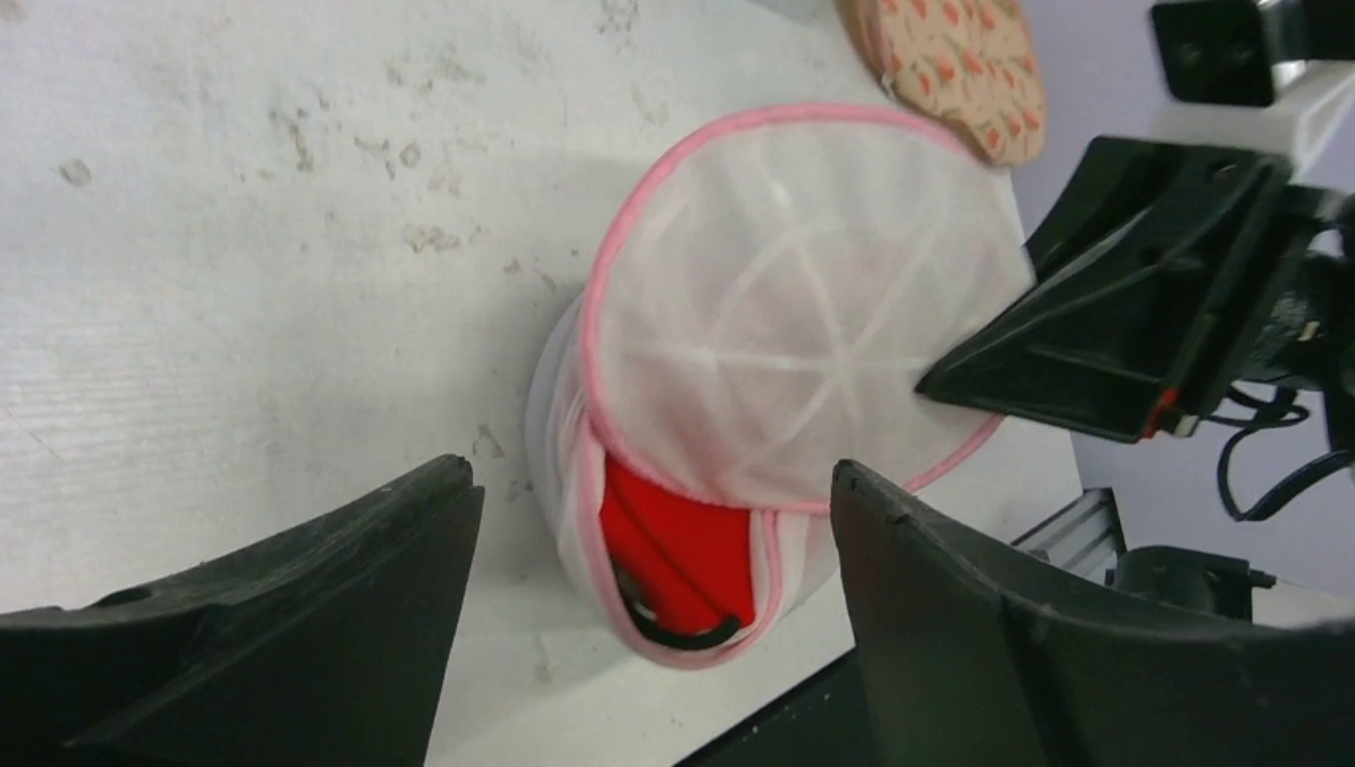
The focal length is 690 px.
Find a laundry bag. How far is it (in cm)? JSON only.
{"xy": [810, 256], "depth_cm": 20.2}
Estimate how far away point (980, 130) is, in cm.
59.8
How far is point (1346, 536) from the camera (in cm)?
58.5
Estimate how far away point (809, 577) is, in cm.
24.7
